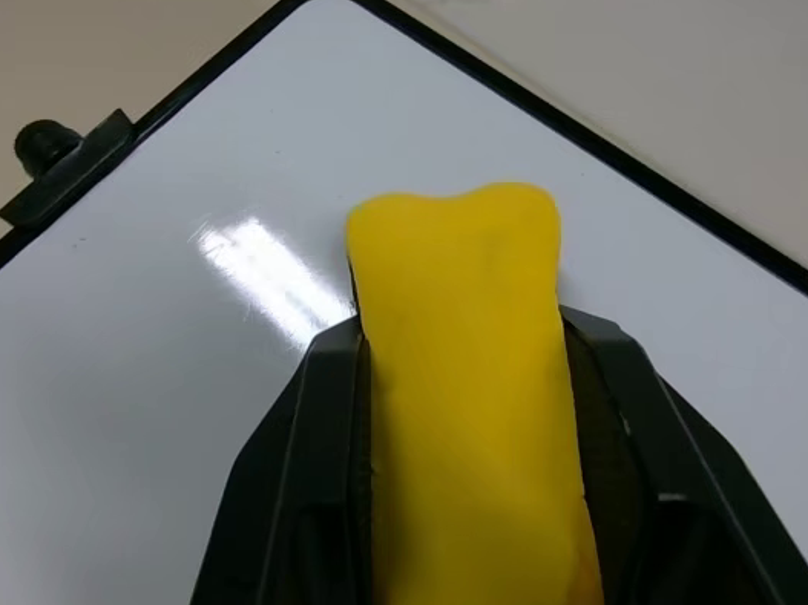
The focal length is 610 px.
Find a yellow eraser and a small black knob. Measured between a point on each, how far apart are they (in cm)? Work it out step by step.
Yellow eraser: at (485, 544), depth ≈ 7.8 cm
Small black knob: at (45, 141), depth ≈ 12.4 cm
Difference across the image ≈ 10.6 cm
Depth difference = 12.4 - 7.8 = 4.6 cm
Straight-line distance = sqrt(difference across the image^2 + depth difference^2) = sqrt(10.6^2 + 4.6^2) = 11.6 cm
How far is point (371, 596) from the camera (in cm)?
7.1
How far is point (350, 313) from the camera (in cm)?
11.6
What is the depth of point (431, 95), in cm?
12.9
